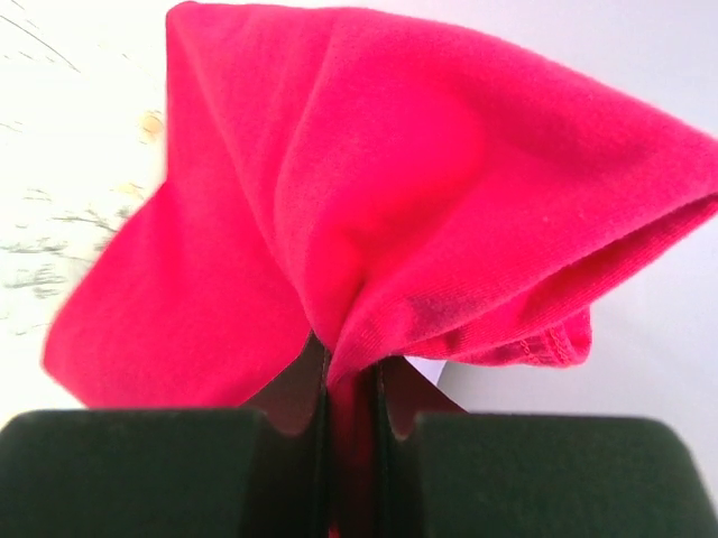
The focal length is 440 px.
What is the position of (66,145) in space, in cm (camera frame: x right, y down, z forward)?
(-18.1, -8.0, 26.9)

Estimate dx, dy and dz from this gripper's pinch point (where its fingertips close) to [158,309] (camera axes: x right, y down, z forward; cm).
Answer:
(-9.7, -0.1, 6.6)

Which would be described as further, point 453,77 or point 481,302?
point 453,77

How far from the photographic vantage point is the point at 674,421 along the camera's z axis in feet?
0.86

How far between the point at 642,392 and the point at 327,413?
0.936ft

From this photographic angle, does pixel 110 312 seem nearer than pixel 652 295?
Yes

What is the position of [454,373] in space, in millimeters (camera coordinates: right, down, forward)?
(87, 91, 401)

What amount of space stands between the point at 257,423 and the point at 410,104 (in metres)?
0.10

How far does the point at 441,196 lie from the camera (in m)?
0.11

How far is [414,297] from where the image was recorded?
0.307ft

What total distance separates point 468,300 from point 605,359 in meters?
0.27

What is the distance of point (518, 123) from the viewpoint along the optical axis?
0.10 metres

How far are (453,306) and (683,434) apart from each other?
0.26 meters

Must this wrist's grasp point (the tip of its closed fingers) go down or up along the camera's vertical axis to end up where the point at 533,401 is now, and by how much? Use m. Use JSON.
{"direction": "down", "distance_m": 0.080}

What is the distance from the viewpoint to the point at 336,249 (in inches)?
4.49

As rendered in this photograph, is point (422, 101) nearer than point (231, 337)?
Yes

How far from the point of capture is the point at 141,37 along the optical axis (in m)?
0.29

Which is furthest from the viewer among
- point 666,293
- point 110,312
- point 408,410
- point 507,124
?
point 666,293

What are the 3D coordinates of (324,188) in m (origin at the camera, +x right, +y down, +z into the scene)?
(-0.009, -0.023, 0.120)

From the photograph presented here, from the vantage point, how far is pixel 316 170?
124mm

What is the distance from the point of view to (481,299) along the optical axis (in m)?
0.09

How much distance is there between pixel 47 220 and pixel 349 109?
0.769ft

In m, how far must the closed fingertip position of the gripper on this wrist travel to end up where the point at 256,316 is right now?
0.06

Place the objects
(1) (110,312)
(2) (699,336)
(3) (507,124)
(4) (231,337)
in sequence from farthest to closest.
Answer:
1. (2) (699,336)
2. (1) (110,312)
3. (4) (231,337)
4. (3) (507,124)

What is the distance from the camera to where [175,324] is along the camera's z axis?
20.8cm

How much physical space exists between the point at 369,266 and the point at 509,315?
0.04 meters

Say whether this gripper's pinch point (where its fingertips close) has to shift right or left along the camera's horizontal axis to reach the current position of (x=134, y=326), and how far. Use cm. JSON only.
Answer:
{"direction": "left", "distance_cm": 11.0}
